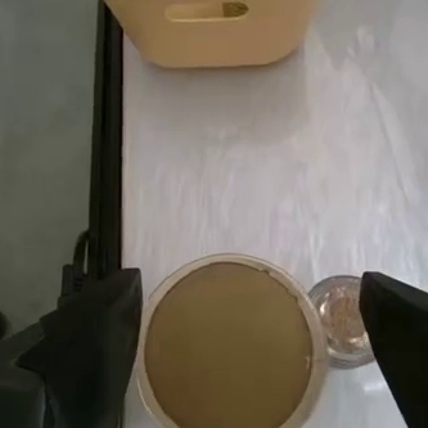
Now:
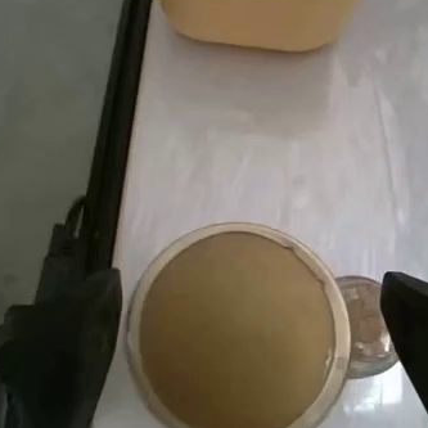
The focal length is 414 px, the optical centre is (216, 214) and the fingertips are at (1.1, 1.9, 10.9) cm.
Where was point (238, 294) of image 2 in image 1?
[226, 318]
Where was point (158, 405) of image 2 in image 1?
[170, 422]
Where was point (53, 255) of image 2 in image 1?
[66, 294]
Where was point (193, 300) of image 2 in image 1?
[188, 328]
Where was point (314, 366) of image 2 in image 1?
[296, 371]
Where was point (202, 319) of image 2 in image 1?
[198, 343]
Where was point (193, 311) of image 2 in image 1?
[190, 337]
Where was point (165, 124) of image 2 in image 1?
[152, 152]
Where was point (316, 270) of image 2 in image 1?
[290, 287]
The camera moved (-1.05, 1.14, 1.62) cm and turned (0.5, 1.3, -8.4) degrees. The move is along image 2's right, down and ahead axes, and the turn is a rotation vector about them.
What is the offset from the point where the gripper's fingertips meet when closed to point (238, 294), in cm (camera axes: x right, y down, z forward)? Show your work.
In image 1: (226, 318)
Lens distortion: small
Without the rotation = (226, 318) rotated by (-0.5, -1.3, 8.4) degrees = (201, 322)
Parallax in x = 201 − 238 = -37 px
Pixels from centre = 201 − 216 = -15 px
Depth = (focal length × move right − pixels from centre × move ahead) ÷ parallax = (414 × (-1.05) − (-15) × 1.62) ÷ (-37) = (-434.7 − (-24.3)) ÷ (-37) = -410.4 ÷ (-37) = 11.1 cm
Right of the camera = (x − centre x) × depth ÷ focal length = (238 − 216) × 11.1 ÷ 414 = 0.6 cm
Down from the camera = (y − centre y) × depth ÷ focal length = (294 − 214) × 11.1 ÷ 414 = 2.1 cm
Offset = (right, down, depth) − fingertips = (0.6, 2.1, 11.1) − (1.1, 1.9, 10.9) = (-0.5, 0.2, 0.2) cm
Would the fingertips close on that exact spot? yes
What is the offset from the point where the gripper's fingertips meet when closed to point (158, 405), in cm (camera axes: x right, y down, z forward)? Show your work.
In image 1: (170, 422)
Lens distortion: small
Without the rotation = (170, 422) rotated by (-0.5, -1.3, 8.4) degrees = (130, 418)
Parallax in x = 130 − 158 = -28 px
Pixels from centre = 130 − 216 = -86 px
Depth = (focal length × move right − pixels from centre × move ahead) ÷ parallax = (414 × (-1.05) − (-86) × 1.62) ÷ (-28) = (-434.7 − (-139.32)) ÷ (-28) = -295.38 ÷ (-28) = 10.5 cm
Right of the camera = (x − centre x) × depth ÷ focal length = (158 − 216) × 10.5 ÷ 414 = -1.5 cm
Down from the camera = (y − centre y) × depth ÷ focal length = (405 − 214) × 10.5 ÷ 414 = 4.8 cm
Offset = (right, down, depth) − fingertips = (-1.5, 4.8, 10.5) − (1.1, 1.9, 10.9) = (-2.6, 2.9, -0.4) cm
Would the fingertips close on that exact spot? no
